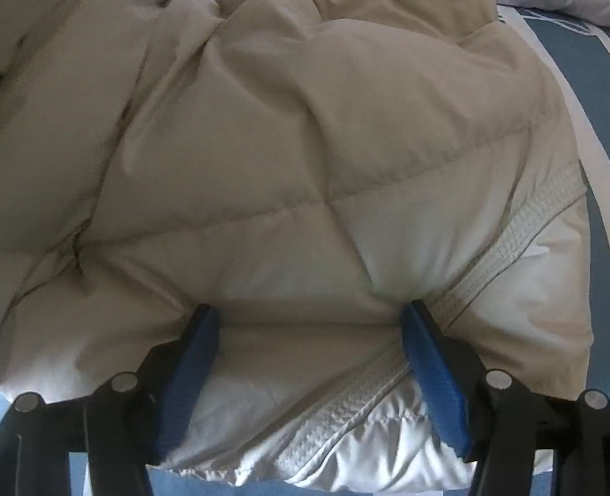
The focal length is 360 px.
3D distance between the surface at (328,197) and the surface at (146,289): 67 mm
the surface at (576,198) depth: 100 mm
estimated depth of the surface at (323,308): 113 mm
range the surface at (323,308) to the surface at (296,190): 38 mm
distance the surface at (576,198) to the surface at (133,288): 157 mm
the surface at (133,288) camera range: 112 mm
distance from camera to the surface at (146,289): 112 mm
